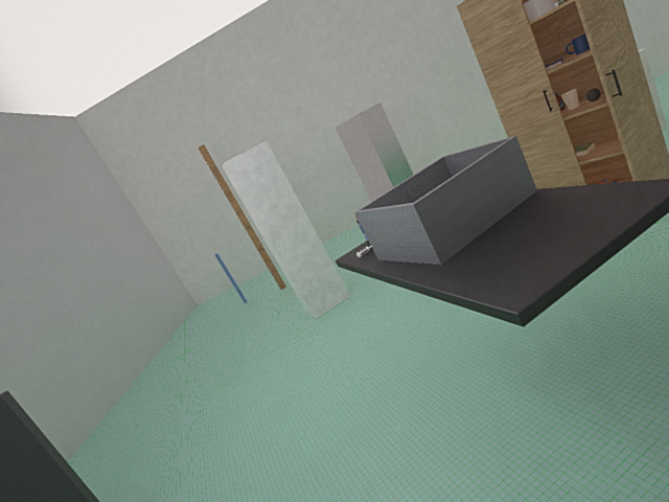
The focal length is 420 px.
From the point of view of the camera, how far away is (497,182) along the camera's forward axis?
3.675ft

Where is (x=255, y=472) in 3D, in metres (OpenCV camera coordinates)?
(-0.318, 0.891, 1.677)

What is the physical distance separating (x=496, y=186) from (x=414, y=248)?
10.91 inches

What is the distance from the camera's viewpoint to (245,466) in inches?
68.55

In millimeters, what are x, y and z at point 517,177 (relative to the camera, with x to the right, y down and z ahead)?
(508, -204, 1154)

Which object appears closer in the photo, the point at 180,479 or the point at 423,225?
the point at 423,225

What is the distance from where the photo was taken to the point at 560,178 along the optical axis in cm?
237.5

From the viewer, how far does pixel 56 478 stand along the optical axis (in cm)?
148.0

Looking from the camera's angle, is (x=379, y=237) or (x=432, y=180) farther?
(x=432, y=180)

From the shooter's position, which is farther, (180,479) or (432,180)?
(180,479)

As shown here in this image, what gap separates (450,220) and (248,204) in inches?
72.05

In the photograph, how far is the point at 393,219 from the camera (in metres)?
1.11

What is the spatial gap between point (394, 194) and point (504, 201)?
1.096 ft

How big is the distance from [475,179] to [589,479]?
0.80 m

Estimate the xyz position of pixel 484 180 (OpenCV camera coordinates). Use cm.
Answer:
(39.7, -18.7, 110.1)

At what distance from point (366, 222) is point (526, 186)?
0.46m

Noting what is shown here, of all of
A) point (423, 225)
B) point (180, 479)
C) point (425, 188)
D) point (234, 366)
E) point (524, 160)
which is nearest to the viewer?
point (423, 225)

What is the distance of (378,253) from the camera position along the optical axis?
1.29m

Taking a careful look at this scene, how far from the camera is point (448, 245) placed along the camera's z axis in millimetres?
1053

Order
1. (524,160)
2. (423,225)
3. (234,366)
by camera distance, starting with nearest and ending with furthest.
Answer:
(423,225)
(524,160)
(234,366)

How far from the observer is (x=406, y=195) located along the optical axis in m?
1.34

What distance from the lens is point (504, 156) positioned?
44.49 inches

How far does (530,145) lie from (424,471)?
189.5 centimetres
